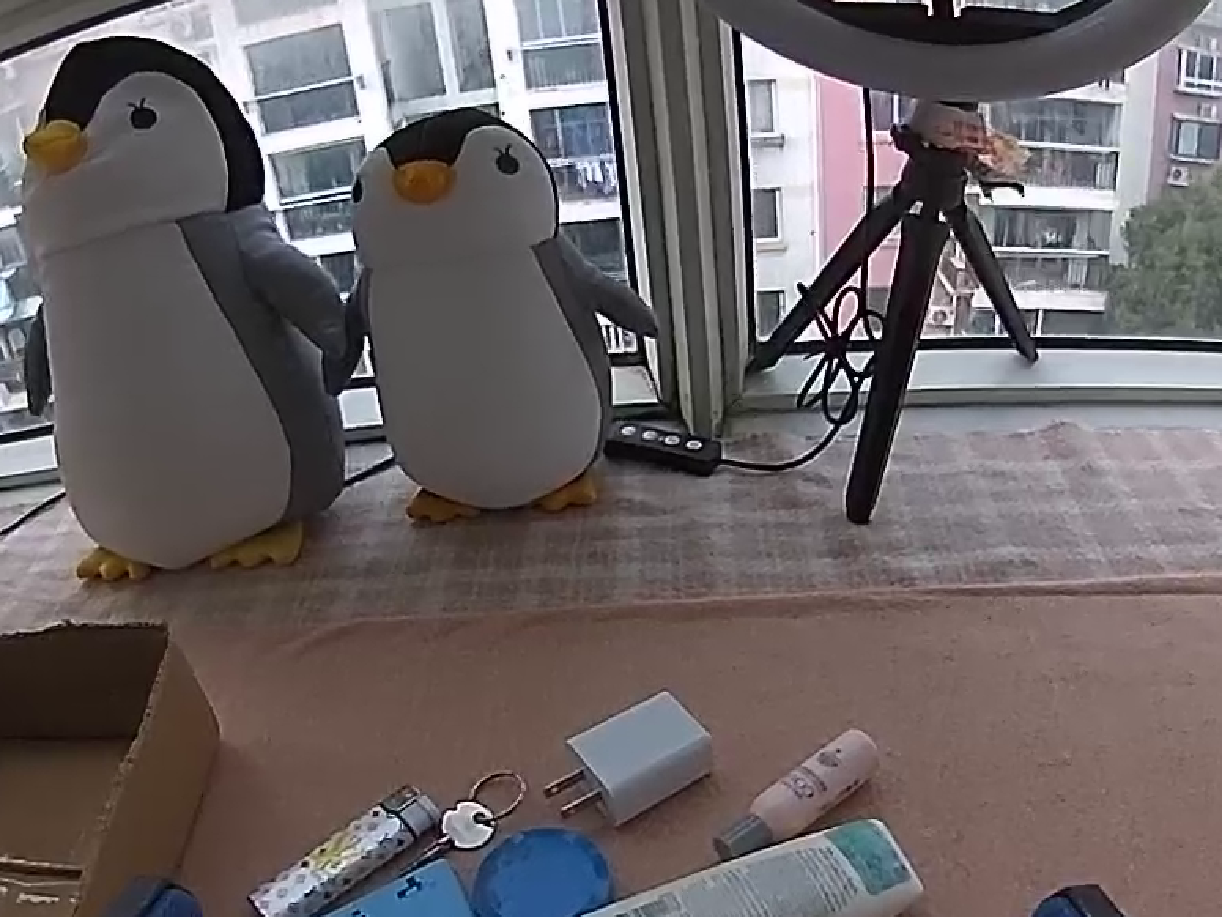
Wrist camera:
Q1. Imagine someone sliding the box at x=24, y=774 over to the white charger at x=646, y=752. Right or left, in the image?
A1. Right

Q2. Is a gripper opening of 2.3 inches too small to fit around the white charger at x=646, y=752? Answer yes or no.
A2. No

